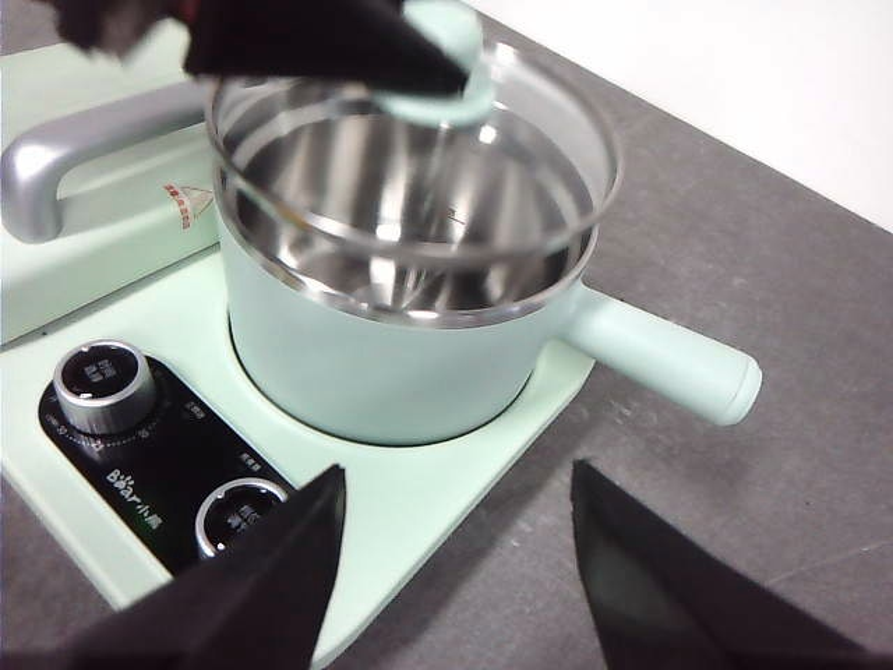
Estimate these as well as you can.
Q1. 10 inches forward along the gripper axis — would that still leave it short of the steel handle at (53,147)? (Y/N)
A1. N.

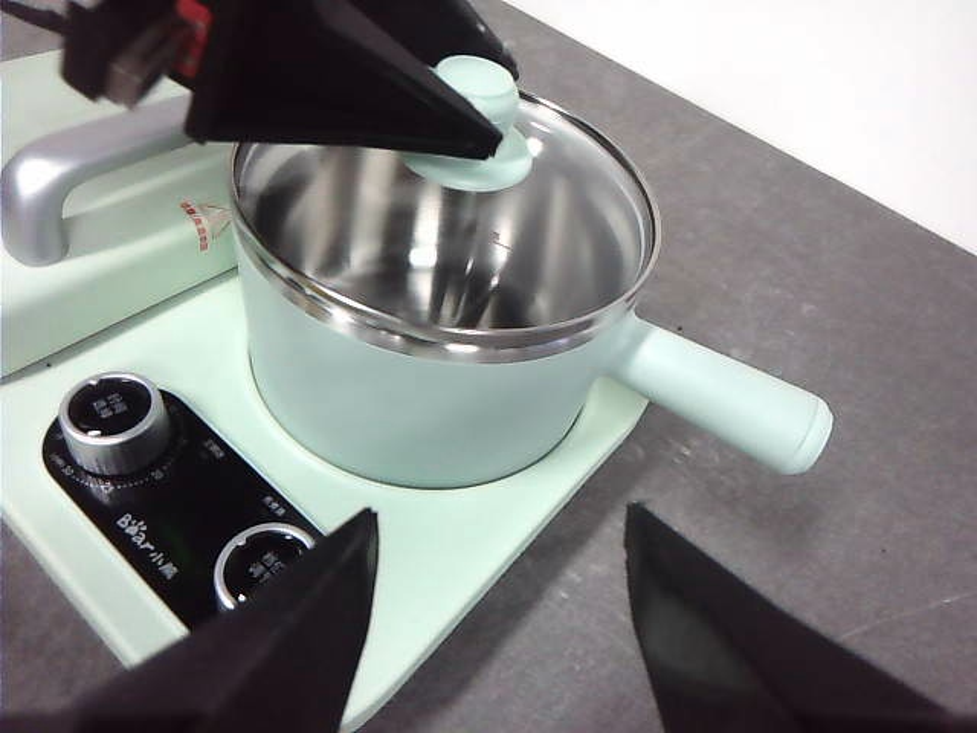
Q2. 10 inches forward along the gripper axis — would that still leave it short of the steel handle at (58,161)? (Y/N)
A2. N.

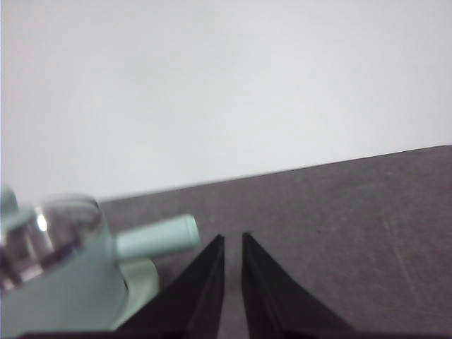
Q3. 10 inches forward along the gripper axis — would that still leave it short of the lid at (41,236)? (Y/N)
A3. N.

